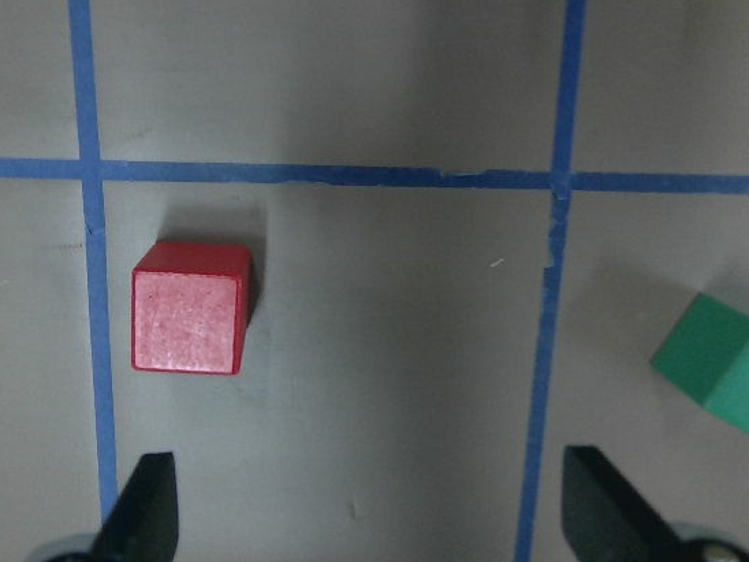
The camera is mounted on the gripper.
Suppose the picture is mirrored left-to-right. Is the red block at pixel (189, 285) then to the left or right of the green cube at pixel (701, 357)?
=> Right.
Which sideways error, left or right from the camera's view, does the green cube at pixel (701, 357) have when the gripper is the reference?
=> Right.
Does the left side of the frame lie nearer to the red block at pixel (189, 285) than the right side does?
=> Yes.
